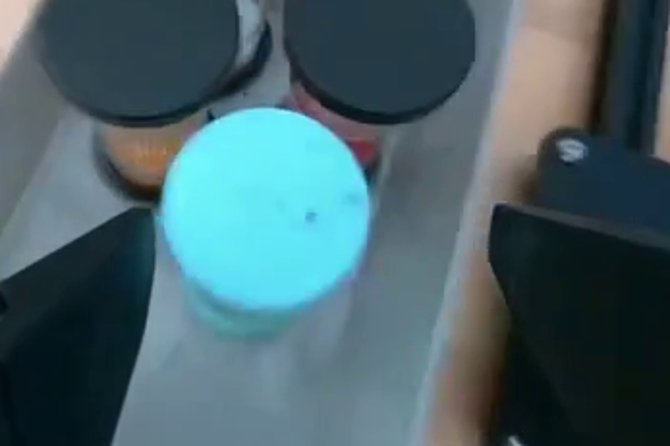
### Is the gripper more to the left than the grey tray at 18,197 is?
No

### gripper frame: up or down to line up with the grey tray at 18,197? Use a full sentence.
In the tool frame, the vertical direction toward the grey tray at 18,197 is down.

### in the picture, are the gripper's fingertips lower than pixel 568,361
No.

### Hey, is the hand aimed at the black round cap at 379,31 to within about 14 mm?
No

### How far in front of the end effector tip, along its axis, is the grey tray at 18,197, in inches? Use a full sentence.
The grey tray at 18,197 lies ahead of the gripper tips, along the gripper axis, by 4.1 in.

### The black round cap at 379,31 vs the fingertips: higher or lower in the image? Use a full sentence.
The black round cap at 379,31 is higher in the image.

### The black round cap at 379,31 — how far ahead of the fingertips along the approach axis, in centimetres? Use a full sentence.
The gripper's remaining advance to be level with the black round cap at 379,31 is 5.4 cm.

